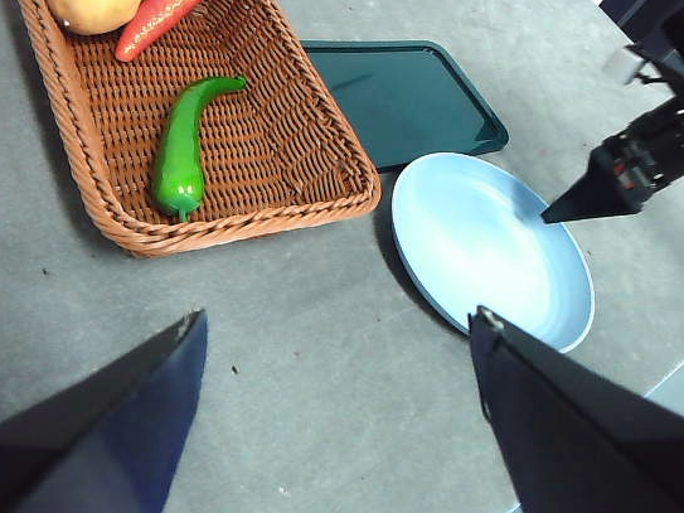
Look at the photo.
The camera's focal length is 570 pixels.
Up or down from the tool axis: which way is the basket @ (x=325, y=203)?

Down.

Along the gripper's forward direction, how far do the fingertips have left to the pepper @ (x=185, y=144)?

Roughly 25.6 centimetres.

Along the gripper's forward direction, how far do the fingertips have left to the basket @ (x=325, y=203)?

Roughly 23.5 centimetres.

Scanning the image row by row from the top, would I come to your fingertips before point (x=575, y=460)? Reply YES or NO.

YES.

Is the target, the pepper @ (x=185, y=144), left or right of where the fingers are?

Left.

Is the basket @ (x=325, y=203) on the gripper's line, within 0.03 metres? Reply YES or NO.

NO.

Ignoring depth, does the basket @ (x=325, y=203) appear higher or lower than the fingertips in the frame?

Higher.

